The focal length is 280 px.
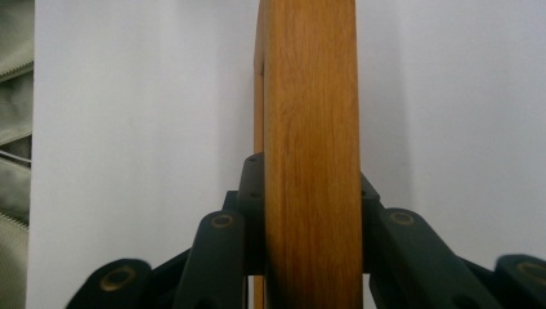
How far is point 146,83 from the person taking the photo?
202 mm

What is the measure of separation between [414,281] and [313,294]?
0.023m

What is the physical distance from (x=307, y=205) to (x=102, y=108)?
7.82 inches

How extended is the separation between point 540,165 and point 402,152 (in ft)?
0.248

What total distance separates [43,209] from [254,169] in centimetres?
20.1

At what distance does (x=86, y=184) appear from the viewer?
20.5 cm

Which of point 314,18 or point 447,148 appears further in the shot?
point 447,148

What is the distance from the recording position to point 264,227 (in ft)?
0.253

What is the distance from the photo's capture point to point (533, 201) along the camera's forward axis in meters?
0.160

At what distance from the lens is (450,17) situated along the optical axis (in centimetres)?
17.2

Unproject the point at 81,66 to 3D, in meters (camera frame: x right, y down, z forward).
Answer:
(-0.145, -0.067, 0.210)

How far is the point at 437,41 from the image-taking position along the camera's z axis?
0.173 metres

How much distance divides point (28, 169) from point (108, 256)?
0.370 ft

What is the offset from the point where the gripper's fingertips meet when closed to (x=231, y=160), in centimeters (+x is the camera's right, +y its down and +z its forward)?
(-3.7, -0.2, 7.7)

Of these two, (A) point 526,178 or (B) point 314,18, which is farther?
(A) point 526,178

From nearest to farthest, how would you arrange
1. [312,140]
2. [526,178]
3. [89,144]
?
[312,140] < [526,178] < [89,144]

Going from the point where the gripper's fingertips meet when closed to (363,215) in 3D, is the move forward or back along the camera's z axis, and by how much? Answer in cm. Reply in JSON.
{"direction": "back", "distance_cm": 3.3}

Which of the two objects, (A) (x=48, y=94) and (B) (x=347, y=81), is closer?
(B) (x=347, y=81)

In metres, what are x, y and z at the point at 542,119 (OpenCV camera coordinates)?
(0.157, -0.020, 0.162)

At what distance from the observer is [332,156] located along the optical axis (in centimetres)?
6.8

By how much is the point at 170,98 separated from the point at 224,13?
71mm

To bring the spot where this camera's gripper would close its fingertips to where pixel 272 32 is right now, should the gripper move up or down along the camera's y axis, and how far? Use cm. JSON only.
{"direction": "up", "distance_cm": 3.7}

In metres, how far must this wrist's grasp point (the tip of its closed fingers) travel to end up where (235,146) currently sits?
0.086

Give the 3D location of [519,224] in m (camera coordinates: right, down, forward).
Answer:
(0.143, 0.041, 0.161)

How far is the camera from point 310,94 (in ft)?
0.224

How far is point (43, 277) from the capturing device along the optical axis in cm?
20.6

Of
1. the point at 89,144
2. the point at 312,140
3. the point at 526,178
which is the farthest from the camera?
the point at 89,144
